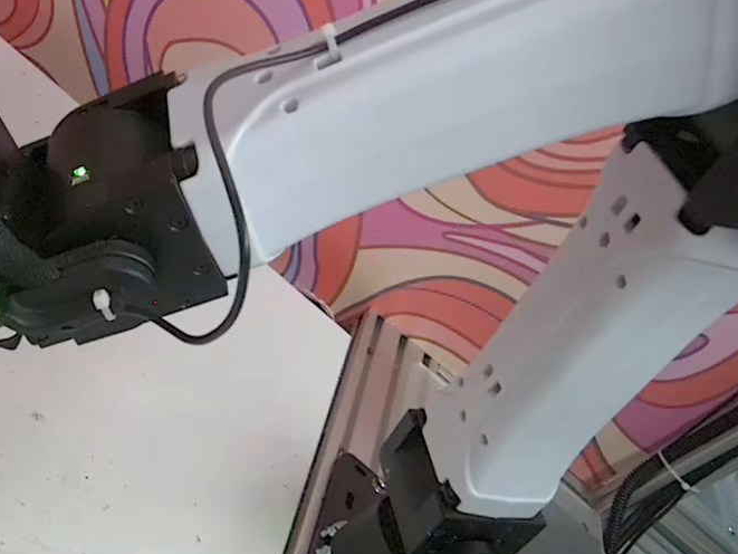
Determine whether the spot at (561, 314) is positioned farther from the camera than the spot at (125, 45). no
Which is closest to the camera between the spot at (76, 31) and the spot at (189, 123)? spot at (189, 123)
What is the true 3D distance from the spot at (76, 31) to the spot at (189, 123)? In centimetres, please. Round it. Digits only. 55
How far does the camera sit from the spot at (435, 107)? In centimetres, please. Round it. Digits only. 26
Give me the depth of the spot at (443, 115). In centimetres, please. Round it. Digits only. 27
